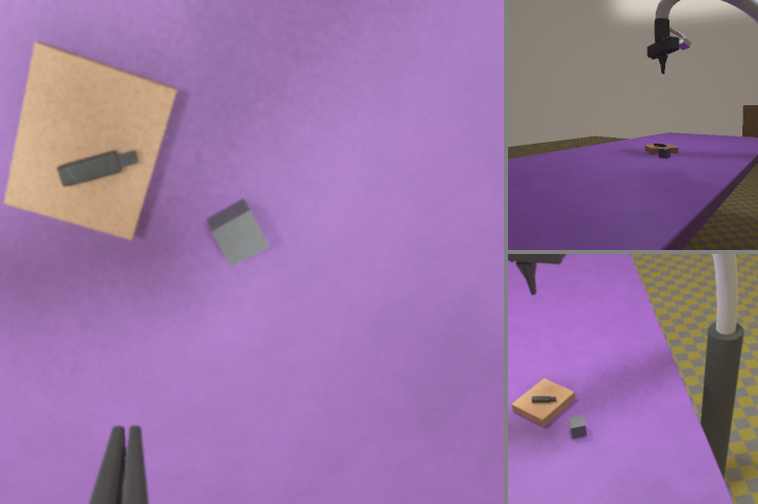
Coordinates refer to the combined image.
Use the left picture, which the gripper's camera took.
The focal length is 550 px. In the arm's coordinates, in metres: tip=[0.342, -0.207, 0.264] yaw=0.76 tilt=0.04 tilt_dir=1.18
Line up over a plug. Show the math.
Plug: at (94, 167)
Where the gripper would land: (138, 176)
Error right in the picture ≈ -0.027 m
Error up in the picture ≈ 0.008 m
Picture right, in the arm's axes = (cos(yaw), sin(yaw)) = (cos(0.76), sin(0.76)) = (0.725, 0.689)
Picture up, in the arm's axes = (-sin(yaw), cos(yaw)) = (-0.689, 0.725)
Move = error right × picture right + error up × picture up = -0.027 × (0.725, 0.689) + 0.008 × (-0.689, 0.725) = (-0.025, -0.013) m
Target = tip + move = (0.342, -0.207) + (-0.025, -0.013) = (0.317, -0.220) m
Length of the move = √((-0.025)² + (-0.013)²) = 0.028 m
Lined up already (within 0.02 m)? 0.028 ≥ 0.02, so no
